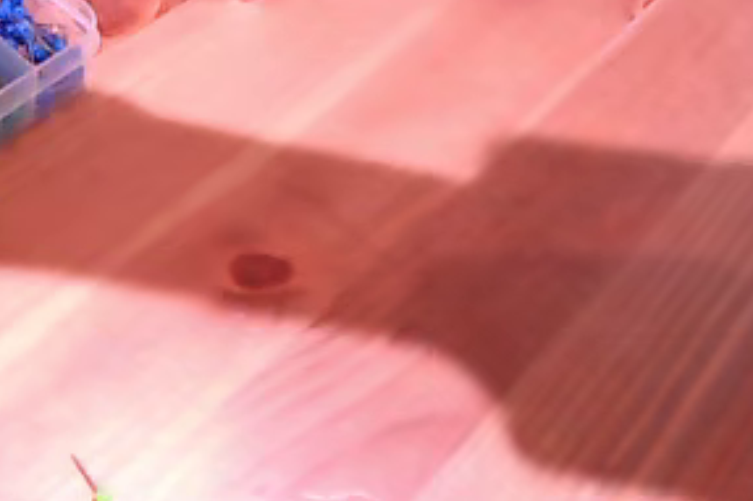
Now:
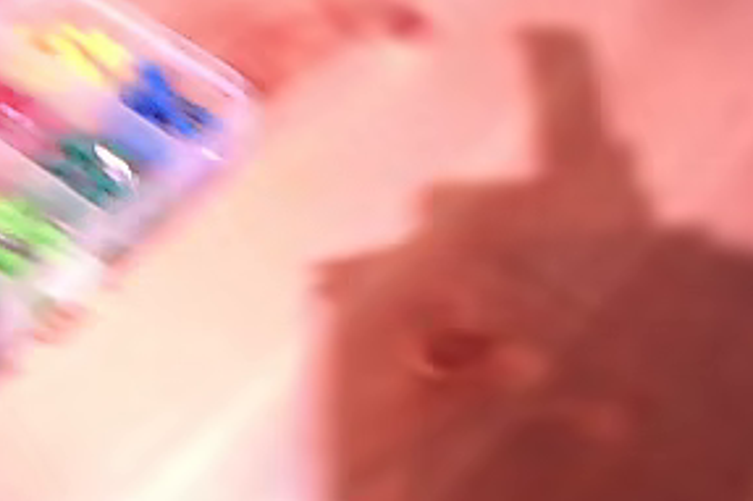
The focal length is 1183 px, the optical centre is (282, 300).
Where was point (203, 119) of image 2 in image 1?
[56, 46]
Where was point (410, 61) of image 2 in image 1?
[252, 18]
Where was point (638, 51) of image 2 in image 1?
[454, 33]
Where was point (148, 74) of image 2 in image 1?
out of view
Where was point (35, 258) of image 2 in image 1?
out of view
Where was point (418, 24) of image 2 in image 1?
out of view
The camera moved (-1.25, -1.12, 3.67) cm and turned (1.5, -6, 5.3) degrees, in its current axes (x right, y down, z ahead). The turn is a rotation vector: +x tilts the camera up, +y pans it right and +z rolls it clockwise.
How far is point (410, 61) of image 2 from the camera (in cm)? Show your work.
Same point in image 1: (252, 18)
Lens distortion: small
With the camera's turn undone = (252, 18) rotated by (-1.5, 6, -5.3) degrees = (351, 48)
Shift in x = 351 - 410 = -59 px
Pixels from centre = 351 - 282 = 69 px
Depth = (focal length * move right - pixels from centre * move ahead) / shift = (1183 * (-1.25) - 69 * 3.67) / (-59) = (-1478.75 - 253.23) / (-59) = -1731.98 / (-59) = 29.4 cm
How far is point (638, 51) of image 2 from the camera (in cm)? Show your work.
Same point in image 1: (454, 33)
Lens distortion: small
With the camera's turn undone = (454, 33) rotated by (-1.5, 6, -5.3) degrees = (557, 40)
Shift in x = 557 - 638 = -81 px
Pixels from centre = 557 - 282 = 275 px
Depth = (focal length * move right - pixels from centre * move ahead) / shift = (1183 * (-1.25) - 275 * 3.67) / (-81) = (-1478.75 - 1009.25) / (-81) = -2488 / (-81) = 30.7 cm
